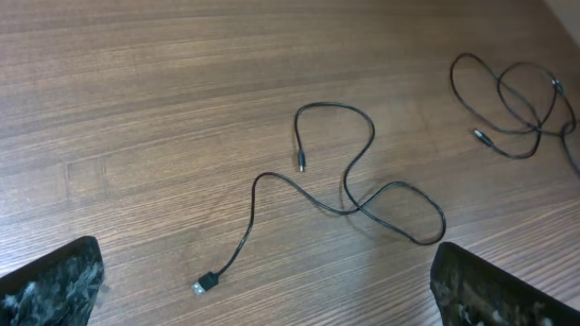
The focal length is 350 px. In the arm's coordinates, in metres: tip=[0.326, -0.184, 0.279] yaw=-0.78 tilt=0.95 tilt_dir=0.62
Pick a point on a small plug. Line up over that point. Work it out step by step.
Small plug: pixel (208, 281)
Going straight down, the gripper lands at: (203, 295)
Offset right in the picture ≈ 0.004 m
Offset up in the picture ≈ 0.012 m
Picture right, in the arm's axes = (cos(yaw), sin(yaw)) = (cos(-0.78), sin(-0.78)) = (0.711, -0.703)
Picture up, in the arm's axes = (-sin(yaw), cos(yaw)) = (0.703, 0.711)
Move = offset right × picture right + offset up × picture up = 0.004 × (0.711, -0.703) + 0.012 × (0.703, 0.711) = (0.011, 0.006) m
Goal = tip + move = (0.326, -0.184) + (0.011, 0.006) = (0.337, -0.178) m
Length of the move = √(0.011² + 0.006²) = 0.013 m
Lined up already (within 0.02 m)? 0.013 < 0.02, so yes
